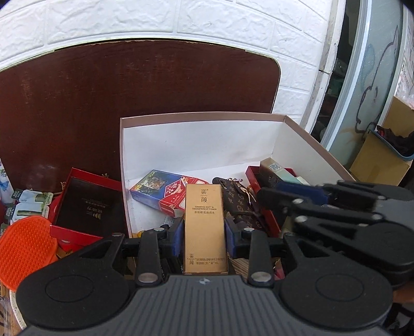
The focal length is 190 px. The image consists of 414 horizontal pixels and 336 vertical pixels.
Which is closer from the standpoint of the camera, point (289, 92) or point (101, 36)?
point (101, 36)

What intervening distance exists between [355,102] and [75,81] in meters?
0.870

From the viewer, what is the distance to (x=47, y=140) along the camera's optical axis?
0.676 ft

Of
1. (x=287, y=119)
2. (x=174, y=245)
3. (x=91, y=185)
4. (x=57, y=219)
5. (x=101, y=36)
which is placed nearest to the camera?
(x=174, y=245)

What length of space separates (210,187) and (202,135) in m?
0.163

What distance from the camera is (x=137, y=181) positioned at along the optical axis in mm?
308

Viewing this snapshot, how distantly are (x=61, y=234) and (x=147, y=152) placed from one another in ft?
0.571

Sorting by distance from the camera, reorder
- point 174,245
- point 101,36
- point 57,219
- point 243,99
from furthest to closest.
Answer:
point 243,99 > point 101,36 > point 57,219 > point 174,245

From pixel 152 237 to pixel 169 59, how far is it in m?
0.227

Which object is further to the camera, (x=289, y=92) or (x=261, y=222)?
(x=289, y=92)

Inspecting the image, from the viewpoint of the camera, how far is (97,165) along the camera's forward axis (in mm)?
271

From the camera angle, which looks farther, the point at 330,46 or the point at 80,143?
the point at 330,46

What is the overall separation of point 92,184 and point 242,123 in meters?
0.268

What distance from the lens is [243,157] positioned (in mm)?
376

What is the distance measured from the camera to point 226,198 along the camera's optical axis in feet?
0.865

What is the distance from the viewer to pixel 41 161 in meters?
0.217

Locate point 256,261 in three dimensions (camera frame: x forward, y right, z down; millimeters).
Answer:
(70, 21, 35)

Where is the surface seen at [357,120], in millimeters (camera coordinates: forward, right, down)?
(656, 713, -253)

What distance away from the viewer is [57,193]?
258mm

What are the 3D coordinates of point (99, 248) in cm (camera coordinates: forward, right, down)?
(7.9, -5.1, 3.6)

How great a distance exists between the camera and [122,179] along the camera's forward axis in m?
0.158

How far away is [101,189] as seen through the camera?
0.272 metres

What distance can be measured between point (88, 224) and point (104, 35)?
0.253m
